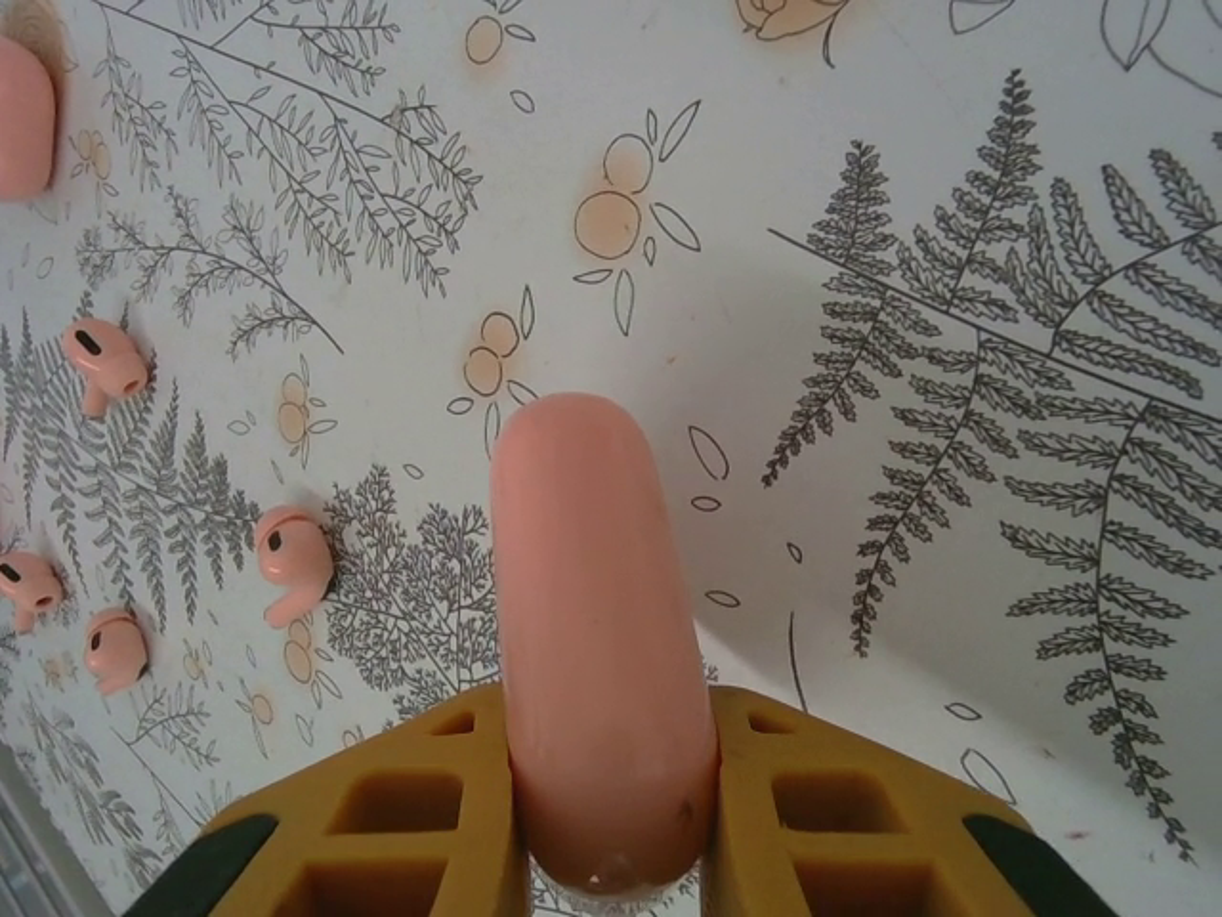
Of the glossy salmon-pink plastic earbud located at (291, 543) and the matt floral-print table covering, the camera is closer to the matt floral-print table covering.
